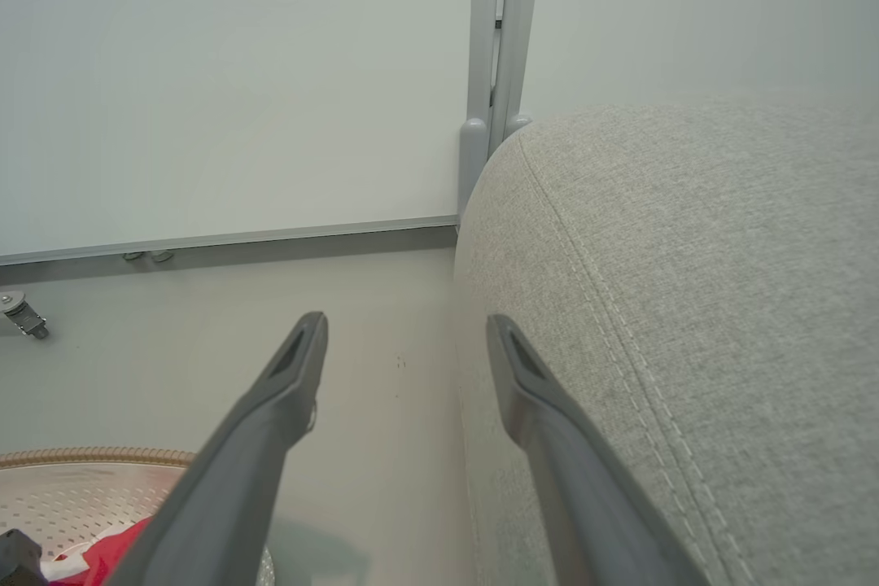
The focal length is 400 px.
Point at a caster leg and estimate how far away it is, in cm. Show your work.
Position in the image: (21, 316)
Edges: (15, 308), (45, 337)
Size in pixels = sqrt((45 - 15)**2 + (337 - 308)**2) = 42 px
True size ~ 6.1 cm
Distance = focal length * true size / size in pixels = 400 * 6.1 / 42 = 58.1 cm
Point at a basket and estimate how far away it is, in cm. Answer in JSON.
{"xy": [61, 495], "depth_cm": 34.3}
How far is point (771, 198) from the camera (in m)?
0.166
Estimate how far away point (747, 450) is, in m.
0.110
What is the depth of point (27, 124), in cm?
54.0
